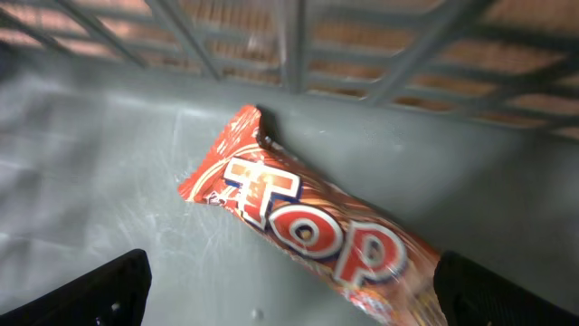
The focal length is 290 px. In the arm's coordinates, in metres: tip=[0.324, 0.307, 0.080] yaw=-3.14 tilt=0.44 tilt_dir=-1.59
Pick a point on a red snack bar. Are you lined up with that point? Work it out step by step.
Red snack bar: at (308, 226)
Spot straight below the gripper: (288, 239)
Offset right in the picture ≈ 0.008 m
Offset up in the picture ≈ 0.006 m
Picture right, in the arm's axes = (cos(yaw), sin(yaw)) = (cos(-3.14), sin(-3.14)) = (-1.000, -0.002)
Picture up, in the arm's axes = (-sin(yaw), cos(yaw)) = (0.002, -1.000)
Move = offset right × picture right + offset up × picture up = 0.008 × (-1.000, -0.002) + 0.006 × (0.002, -1.000) = (-0.008, -0.006) m
Goal = tip + move = (0.324, 0.307) + (-0.008, -0.006) = (0.316, 0.301) m
Length of the move = √((-0.008)² + (-0.006)²) = 0.010 m
Lined up (within 0.02 m)? 0.010 < 0.02, so yes
